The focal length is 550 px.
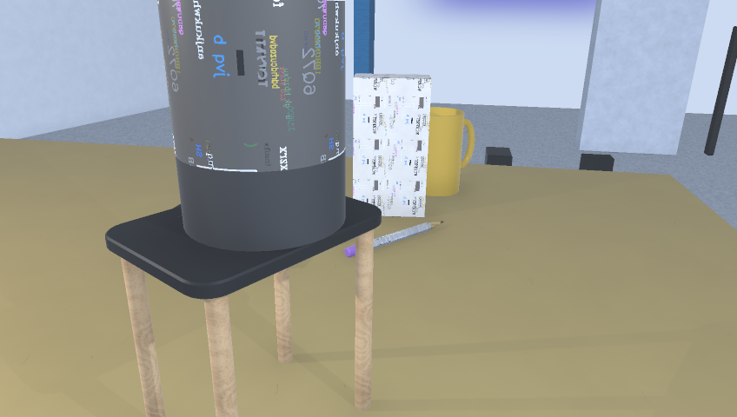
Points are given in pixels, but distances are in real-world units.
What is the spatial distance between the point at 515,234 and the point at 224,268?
17.96 inches

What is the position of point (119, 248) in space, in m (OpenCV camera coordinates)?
(-0.123, 0.020, 0.273)

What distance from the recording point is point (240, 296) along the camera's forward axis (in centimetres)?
50.0

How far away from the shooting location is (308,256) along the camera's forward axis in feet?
0.91

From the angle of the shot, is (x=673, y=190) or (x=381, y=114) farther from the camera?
(x=673, y=190)

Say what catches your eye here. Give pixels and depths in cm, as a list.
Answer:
- box (391, 142): 65.4 cm
- pencil (396, 236): 61.2 cm
- mug (447, 150): 74.0 cm

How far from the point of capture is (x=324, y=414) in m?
0.36

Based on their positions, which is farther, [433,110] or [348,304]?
[433,110]

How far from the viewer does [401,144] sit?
65.5 centimetres

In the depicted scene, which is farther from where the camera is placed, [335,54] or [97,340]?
[97,340]

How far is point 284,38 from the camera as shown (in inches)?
9.29

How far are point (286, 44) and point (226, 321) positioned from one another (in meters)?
0.13

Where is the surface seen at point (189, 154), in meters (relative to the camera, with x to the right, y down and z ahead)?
(-0.084, -0.026, 0.259)

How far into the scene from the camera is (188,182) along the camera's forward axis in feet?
0.88

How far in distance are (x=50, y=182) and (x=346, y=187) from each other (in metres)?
0.43

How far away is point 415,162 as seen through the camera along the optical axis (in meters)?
0.66

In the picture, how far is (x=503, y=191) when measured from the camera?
0.79 meters

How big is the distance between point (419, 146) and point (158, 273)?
444 millimetres
